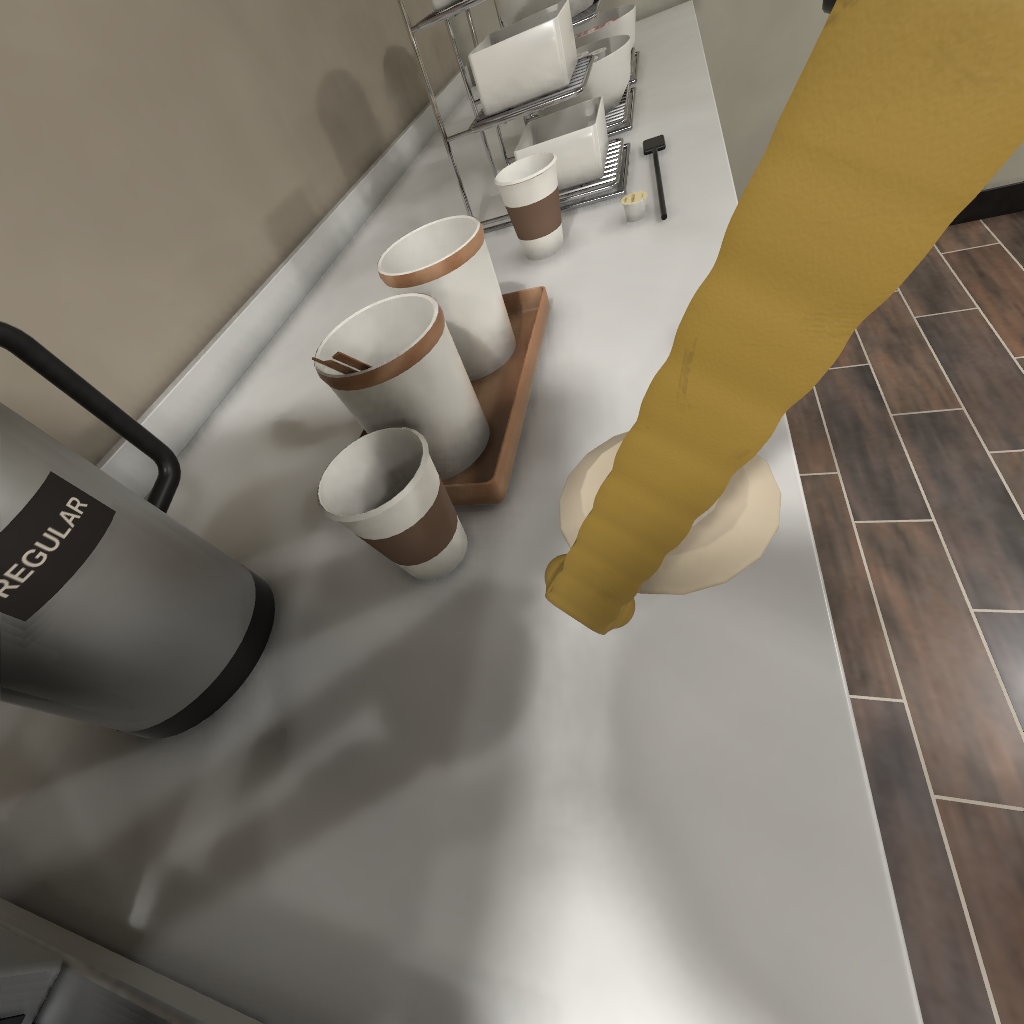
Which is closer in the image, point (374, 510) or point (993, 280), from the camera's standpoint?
point (374, 510)

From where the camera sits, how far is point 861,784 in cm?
22.1

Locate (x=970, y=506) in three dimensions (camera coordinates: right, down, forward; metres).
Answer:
(1.114, -0.013, 1.114)

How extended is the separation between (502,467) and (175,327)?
594mm

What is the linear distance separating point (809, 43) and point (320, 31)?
4.863 feet

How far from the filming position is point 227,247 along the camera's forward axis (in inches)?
29.35

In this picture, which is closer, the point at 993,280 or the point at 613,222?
the point at 613,222

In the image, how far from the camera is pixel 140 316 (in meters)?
0.621

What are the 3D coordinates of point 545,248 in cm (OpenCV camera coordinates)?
(4.7, -37.3, 64.9)

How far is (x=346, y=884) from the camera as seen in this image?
10.37 inches

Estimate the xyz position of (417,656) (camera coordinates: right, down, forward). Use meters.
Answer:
(-0.070, 0.106, 0.338)

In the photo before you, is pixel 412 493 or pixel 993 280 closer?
pixel 412 493

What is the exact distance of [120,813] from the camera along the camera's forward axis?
1.101 ft

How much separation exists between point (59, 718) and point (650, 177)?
990 mm

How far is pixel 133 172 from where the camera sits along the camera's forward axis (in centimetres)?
61.9

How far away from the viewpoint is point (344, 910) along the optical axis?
0.840 feet

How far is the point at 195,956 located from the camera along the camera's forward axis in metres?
0.265

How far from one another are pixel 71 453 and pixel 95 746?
254 millimetres

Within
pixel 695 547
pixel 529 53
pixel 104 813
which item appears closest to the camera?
pixel 695 547

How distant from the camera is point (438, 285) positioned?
0.436 m

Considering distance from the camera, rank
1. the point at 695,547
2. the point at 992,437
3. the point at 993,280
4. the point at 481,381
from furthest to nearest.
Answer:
the point at 993,280 > the point at 992,437 > the point at 481,381 > the point at 695,547

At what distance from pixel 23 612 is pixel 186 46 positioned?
906 mm

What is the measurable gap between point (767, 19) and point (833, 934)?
7.151 ft
